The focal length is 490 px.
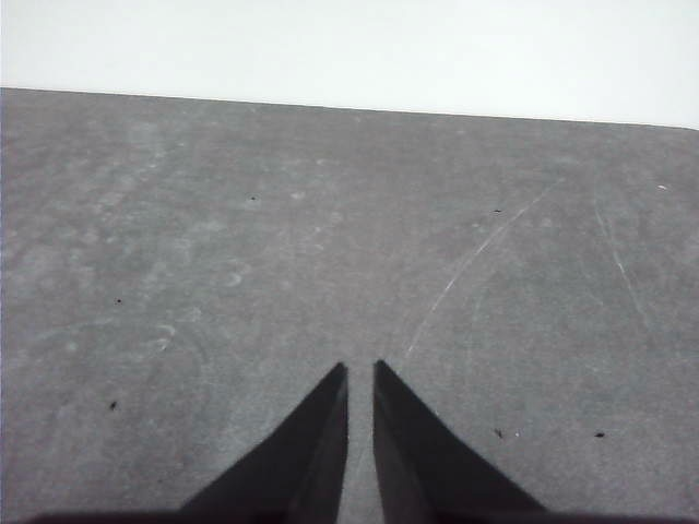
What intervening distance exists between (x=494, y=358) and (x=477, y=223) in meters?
0.17

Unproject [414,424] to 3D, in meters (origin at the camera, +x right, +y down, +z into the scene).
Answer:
(0.010, 0.030, 0.089)

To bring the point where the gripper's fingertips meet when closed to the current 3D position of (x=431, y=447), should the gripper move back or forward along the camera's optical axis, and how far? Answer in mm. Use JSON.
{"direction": "back", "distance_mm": 42}

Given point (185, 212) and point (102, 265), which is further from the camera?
point (185, 212)

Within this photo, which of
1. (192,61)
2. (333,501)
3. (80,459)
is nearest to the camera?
(333,501)

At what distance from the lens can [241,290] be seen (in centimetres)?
33.5

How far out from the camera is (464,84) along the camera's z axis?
66.9cm

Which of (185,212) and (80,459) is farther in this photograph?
(185,212)

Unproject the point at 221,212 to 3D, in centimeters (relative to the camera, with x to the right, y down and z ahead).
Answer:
(-11.8, -4.2, 42.3)

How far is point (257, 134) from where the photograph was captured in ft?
1.91

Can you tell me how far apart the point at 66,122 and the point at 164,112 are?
11.0 cm

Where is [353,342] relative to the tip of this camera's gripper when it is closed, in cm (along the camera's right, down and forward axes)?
(-0.4, 2.0, 17.6)

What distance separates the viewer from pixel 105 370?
0.27m

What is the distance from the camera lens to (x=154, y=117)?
609 mm

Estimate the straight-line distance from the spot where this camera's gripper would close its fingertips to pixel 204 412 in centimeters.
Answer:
15.7

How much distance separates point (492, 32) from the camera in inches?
24.85

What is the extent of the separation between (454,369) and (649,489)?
10.7 cm

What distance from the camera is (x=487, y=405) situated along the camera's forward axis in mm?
266

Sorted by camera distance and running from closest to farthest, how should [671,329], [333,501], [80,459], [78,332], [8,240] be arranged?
1. [333,501]
2. [80,459]
3. [78,332]
4. [671,329]
5. [8,240]

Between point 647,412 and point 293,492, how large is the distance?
0.868 feet

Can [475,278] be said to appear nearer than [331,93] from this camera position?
Yes

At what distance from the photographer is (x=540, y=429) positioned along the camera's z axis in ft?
0.84

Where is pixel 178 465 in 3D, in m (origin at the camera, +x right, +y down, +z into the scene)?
(-0.082, 0.093, 0.225)

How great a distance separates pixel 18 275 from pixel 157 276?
0.297ft

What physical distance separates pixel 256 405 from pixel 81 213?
10.01 inches

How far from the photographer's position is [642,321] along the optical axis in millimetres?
336

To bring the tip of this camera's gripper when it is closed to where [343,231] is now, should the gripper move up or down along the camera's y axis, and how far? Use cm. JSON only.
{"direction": "up", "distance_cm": 5.4}
